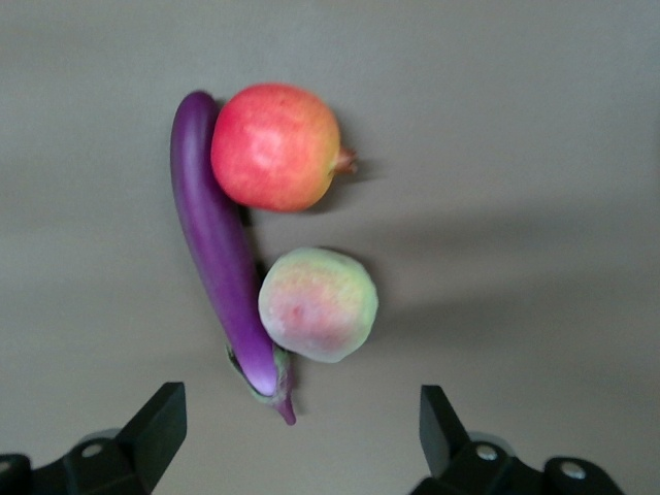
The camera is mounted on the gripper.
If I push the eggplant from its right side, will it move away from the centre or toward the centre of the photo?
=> away from the centre
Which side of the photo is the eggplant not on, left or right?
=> right
